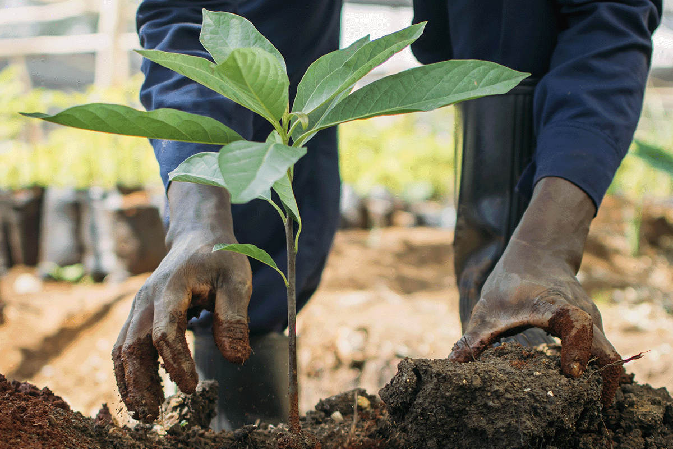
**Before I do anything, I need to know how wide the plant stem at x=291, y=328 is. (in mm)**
Maybe 6mm.

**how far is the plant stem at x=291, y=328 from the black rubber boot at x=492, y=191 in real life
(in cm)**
42.2cm

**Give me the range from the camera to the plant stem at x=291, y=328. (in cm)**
About 50.8cm from the camera.

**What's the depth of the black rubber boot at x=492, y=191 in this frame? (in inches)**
Depth: 33.3in.

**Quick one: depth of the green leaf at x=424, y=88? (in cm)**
Its depth is about 46.0cm.

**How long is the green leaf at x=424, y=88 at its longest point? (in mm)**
Probably 147mm.

